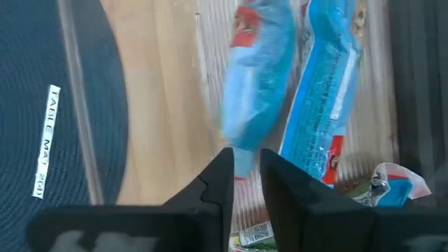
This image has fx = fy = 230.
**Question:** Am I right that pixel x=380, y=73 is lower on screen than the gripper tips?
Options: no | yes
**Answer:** no

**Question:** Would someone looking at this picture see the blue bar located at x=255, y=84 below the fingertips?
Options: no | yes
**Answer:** no

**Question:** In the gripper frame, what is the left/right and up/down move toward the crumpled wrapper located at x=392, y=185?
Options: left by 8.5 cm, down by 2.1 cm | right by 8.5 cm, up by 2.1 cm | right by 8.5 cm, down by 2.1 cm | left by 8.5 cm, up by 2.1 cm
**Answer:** right by 8.5 cm, down by 2.1 cm

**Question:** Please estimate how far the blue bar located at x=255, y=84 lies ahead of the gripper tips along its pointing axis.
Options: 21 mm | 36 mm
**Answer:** 36 mm

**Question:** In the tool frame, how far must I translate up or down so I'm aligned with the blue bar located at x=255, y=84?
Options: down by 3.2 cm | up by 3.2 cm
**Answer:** up by 3.2 cm

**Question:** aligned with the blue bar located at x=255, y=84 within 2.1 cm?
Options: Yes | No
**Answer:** No

